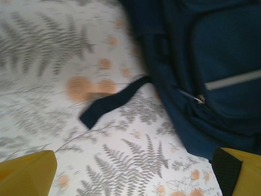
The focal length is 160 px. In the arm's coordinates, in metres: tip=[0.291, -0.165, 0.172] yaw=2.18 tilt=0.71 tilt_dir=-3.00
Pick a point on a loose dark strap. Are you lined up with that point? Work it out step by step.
Loose dark strap: at (112, 102)
Going straight down, the gripper lands at: (97, 137)
Error right in the image ≈ 0.019 m
Error up in the image ≈ 0.051 m
Image right, in the arm's axes = (cos(yaw), sin(yaw)) = (cos(2.18), sin(2.18)) = (-0.572, 0.820)
Image up, in the arm's axes = (-sin(yaw), cos(yaw)) = (-0.820, -0.572)
Move = error right · image right + error up · image up = 0.019 · (-0.572, 0.820) + 0.051 · (-0.820, -0.572) = (-0.053, -0.014) m
New position = tip + move = (0.291, -0.165) + (-0.053, -0.014) = (0.238, -0.179) m
Length of the move = √((-0.053)² + (-0.014)²) = 0.055 m
Lined up (within 0.02 m)? 0.055 ≥ 0.02, so no
